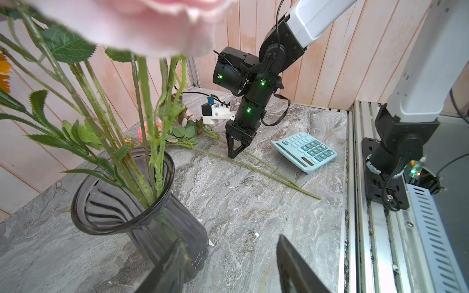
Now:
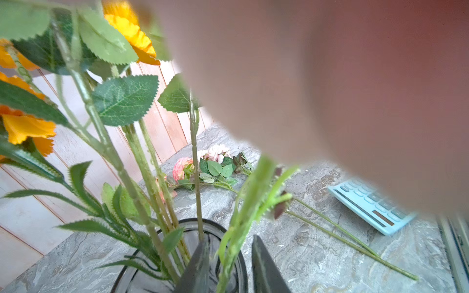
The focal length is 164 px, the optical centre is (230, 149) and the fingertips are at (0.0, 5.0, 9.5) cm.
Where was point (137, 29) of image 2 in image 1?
out of view
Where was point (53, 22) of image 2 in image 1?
out of view
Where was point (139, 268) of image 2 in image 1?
[99, 177]
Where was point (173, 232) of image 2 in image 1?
[121, 150]
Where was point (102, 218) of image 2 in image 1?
[63, 139]
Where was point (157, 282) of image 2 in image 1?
[115, 188]
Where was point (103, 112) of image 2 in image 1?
[53, 51]
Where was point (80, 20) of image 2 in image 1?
out of view
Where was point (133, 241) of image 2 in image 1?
[91, 158]
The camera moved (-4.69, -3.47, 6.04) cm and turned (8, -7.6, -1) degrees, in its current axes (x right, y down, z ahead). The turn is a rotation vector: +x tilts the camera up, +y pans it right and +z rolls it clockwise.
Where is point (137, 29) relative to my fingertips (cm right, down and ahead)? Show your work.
Same point in image 1: out of view, so can't triangulate
Depth ≈ 11.9 cm
Right of the camera ≈ -6.7 cm
Down from the camera ≈ -8.2 cm
Offset = (right, down, depth) - fingertips = (-6.7, -8.2, 11.9) - (0.0, 5.0, 9.5) = (-6.7, -13.2, 2.4) cm
Between the fingers? no
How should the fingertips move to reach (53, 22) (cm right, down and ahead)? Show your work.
Same point in image 1: out of view, so can't triangulate
Depth ≈ 7.8 cm
Right of the camera ≈ -8.4 cm
Down from the camera ≈ -5.7 cm
Offset = (right, down, depth) - fingertips = (-8.4, -5.7, 7.8) - (0.0, 5.0, 9.5) = (-8.4, -10.7, -1.7) cm
Between the fingers? no
